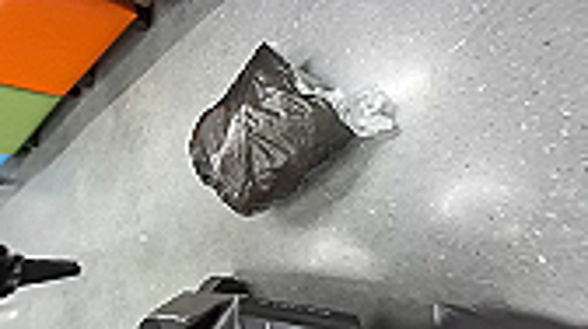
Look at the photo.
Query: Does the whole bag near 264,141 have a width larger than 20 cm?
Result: yes
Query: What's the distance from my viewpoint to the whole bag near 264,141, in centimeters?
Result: 59.1 cm
